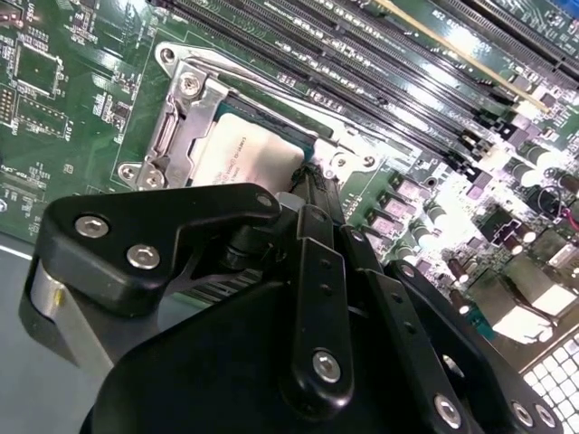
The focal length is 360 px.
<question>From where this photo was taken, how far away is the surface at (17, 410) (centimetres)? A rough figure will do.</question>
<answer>25 centimetres</answer>
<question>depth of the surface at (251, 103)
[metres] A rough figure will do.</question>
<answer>0.15 metres</answer>
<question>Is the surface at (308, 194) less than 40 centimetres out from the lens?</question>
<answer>Yep</answer>
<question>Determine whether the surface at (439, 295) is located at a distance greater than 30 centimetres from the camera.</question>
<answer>Nope</answer>
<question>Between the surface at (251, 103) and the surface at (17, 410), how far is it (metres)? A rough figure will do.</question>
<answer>0.28 metres</answer>
